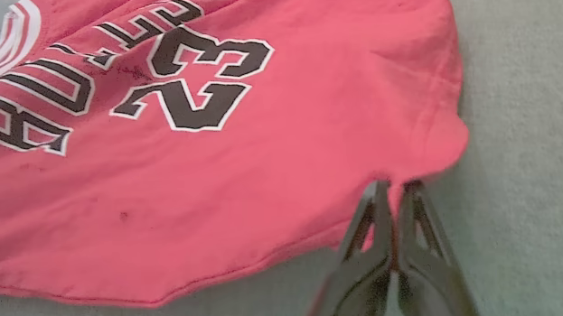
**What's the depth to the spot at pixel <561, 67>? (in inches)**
It's about 9.2 inches away.

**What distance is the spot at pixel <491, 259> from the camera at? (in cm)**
I'd say 18.5 centimetres.

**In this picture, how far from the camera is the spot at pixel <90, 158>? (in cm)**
Its depth is about 25.6 centimetres.

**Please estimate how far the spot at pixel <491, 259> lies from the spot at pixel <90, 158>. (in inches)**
The distance is about 8.0 inches.

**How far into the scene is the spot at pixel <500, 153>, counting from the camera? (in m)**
Roughly 0.212 metres.

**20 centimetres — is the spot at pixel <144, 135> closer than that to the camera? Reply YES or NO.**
NO

